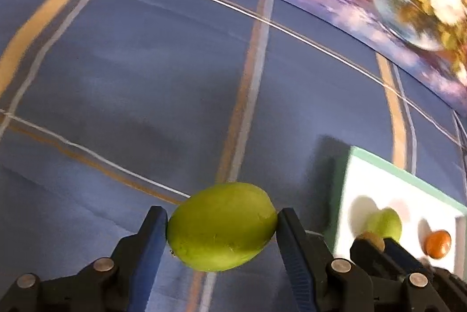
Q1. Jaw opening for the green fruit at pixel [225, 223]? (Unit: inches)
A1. approx. 2.0 inches

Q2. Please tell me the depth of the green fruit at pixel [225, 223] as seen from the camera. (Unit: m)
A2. approx. 0.111 metres

